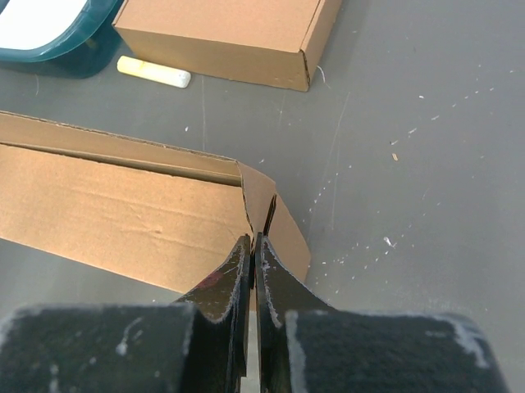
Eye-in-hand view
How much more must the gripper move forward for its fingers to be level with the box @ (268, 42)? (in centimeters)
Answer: 26.6
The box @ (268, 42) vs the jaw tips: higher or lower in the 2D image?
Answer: higher
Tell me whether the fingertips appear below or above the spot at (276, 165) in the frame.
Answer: below
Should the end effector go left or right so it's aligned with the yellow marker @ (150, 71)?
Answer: left
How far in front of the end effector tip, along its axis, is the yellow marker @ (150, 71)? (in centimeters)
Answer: 33.3
